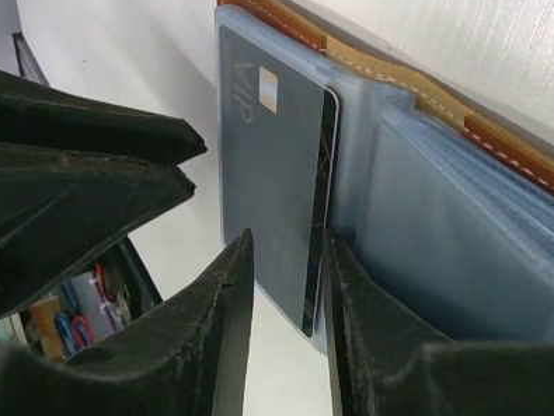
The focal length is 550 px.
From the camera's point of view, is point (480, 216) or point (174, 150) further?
point (174, 150)

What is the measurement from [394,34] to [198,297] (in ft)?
0.221

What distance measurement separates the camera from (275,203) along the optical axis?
0.532 ft

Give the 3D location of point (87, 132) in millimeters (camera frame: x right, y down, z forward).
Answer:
(-62, -25, 183)

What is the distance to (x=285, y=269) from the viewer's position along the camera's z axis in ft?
0.559

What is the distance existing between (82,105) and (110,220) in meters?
0.038

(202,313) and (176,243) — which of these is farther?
(176,243)

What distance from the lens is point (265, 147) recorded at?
6.14 inches

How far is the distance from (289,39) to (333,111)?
0.027 meters

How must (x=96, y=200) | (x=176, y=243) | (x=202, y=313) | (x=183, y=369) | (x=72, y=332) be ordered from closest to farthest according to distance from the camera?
(x=183, y=369) → (x=202, y=313) → (x=96, y=200) → (x=176, y=243) → (x=72, y=332)

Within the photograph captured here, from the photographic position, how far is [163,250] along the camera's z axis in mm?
336

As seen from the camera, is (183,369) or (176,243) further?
(176,243)

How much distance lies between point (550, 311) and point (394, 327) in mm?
23

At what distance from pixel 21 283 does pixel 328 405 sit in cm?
11.3

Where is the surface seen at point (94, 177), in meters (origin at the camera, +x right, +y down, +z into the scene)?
(-0.054, -0.009, 0.166)

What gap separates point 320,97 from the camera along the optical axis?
0.410 feet

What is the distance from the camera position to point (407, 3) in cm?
10.9

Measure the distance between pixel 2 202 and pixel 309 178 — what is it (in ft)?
0.308

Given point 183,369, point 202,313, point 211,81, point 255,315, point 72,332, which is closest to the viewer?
point 183,369

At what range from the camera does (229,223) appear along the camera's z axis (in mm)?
200

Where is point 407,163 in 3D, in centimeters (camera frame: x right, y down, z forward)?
(2.6, -0.9, 10.7)

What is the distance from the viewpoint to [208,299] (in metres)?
0.101

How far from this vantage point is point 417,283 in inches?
4.48
